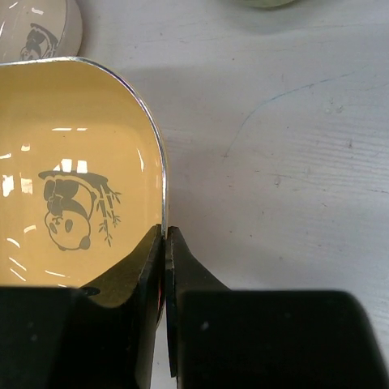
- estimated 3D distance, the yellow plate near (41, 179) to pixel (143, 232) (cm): 7.2
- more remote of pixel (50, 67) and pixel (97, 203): pixel (97, 203)
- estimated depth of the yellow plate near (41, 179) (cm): 18.5
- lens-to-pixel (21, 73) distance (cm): 15.3
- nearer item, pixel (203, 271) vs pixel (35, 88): pixel (203, 271)
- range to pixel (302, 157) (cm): 20.3
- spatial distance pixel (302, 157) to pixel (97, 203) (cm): 12.8
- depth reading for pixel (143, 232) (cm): 17.2
